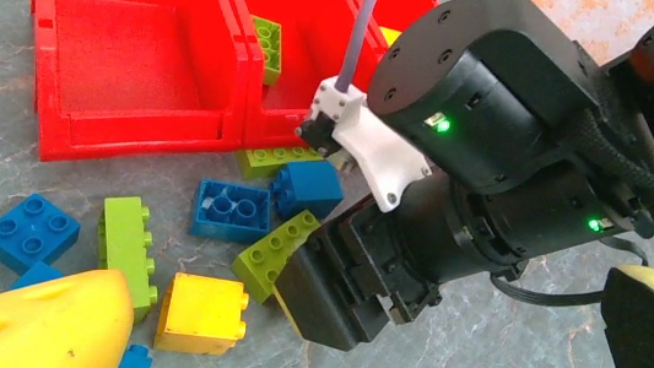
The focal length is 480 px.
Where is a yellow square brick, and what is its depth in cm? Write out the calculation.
Pixel: (200, 313)
Endpoints: (197, 352), (208, 278)
Apparent size = √((208 − 197)² + (352 − 278)²) = 75 px
Actual size ≈ 4.0 cm
Depth = focal length × actual size ÷ apparent size = 480 × 4.0 ÷ 75 = 25.6 cm
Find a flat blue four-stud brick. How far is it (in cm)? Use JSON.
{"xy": [30, 230], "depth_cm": 25.2}
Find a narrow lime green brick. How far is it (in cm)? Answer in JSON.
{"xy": [128, 248], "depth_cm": 25.8}
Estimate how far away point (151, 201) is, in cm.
31.3
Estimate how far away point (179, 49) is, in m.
0.402
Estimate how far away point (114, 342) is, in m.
0.091
